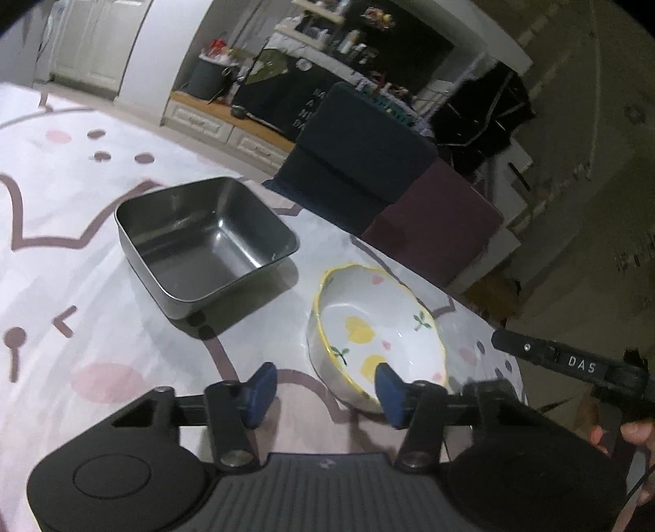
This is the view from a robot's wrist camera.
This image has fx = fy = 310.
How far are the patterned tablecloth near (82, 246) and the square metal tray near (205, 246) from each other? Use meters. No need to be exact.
about 0.12 meters
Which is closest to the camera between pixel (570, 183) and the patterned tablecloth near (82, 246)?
the patterned tablecloth near (82, 246)
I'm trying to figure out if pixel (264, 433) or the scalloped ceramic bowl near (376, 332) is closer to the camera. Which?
pixel (264, 433)
